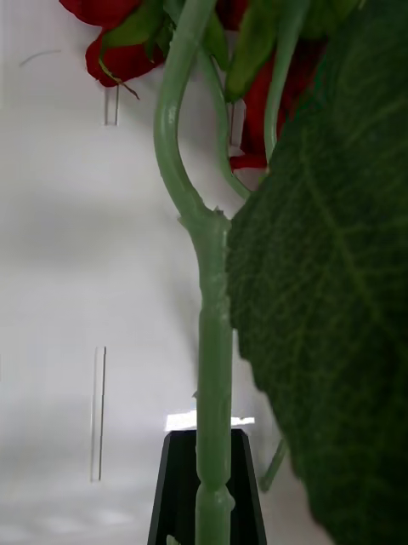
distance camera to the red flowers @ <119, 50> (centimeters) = 13.2
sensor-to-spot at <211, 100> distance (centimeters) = 15.5
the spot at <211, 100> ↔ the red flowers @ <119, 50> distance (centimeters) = 4.5
